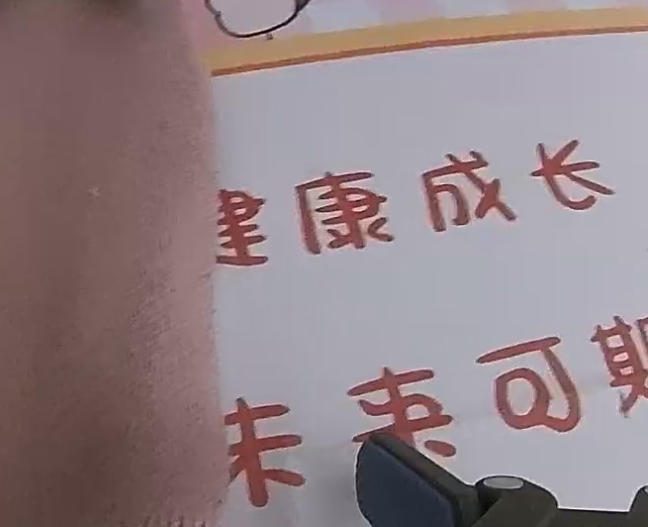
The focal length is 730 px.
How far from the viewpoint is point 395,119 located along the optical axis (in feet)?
0.758

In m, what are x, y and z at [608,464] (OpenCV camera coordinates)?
(0.074, 0.049, 0.172)

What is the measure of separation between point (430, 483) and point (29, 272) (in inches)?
4.87

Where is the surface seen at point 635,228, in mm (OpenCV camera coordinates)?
(97, -10, 214)

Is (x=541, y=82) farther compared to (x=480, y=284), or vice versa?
(x=541, y=82)

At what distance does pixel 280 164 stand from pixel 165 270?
5.2 centimetres

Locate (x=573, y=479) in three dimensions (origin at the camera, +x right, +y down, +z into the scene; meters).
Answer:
(0.063, 0.051, 0.169)

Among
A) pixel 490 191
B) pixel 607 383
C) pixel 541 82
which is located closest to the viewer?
pixel 607 383

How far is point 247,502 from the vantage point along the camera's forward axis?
16.2 centimetres

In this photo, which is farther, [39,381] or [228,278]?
[228,278]

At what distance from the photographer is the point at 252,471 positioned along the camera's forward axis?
166 mm

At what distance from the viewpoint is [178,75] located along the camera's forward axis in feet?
0.740

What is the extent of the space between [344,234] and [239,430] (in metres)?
0.063

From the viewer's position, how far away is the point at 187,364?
0.559 feet

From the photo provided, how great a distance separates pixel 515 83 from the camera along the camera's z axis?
245 mm

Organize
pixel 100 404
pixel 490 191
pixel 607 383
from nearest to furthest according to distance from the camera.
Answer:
pixel 100 404, pixel 607 383, pixel 490 191

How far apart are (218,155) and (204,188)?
0.064 ft

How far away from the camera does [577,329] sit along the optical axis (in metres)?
0.193

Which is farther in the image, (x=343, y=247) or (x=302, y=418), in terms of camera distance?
(x=343, y=247)

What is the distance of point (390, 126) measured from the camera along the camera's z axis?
22.9cm

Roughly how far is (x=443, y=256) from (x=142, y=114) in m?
0.098

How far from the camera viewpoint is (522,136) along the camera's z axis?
23.1 cm

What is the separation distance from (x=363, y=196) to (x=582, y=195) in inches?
2.73
